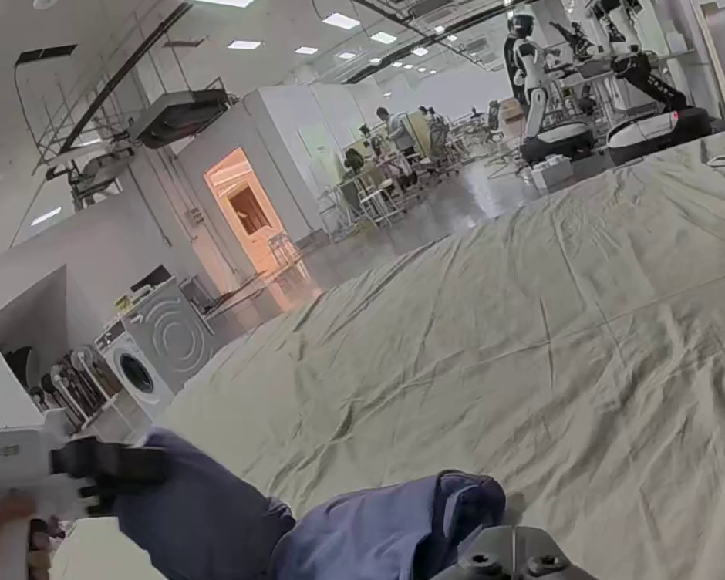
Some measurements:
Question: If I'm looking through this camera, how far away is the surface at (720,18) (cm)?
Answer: ~69.5 centimeters

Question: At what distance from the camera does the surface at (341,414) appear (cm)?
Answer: ~62.8 centimeters

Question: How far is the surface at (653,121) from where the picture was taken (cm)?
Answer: ~221.8 centimeters

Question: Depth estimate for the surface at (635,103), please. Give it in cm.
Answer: ~428.8 centimeters

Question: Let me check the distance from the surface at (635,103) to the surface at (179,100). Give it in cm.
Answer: ~675.0 centimeters

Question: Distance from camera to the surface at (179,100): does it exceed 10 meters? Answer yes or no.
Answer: no

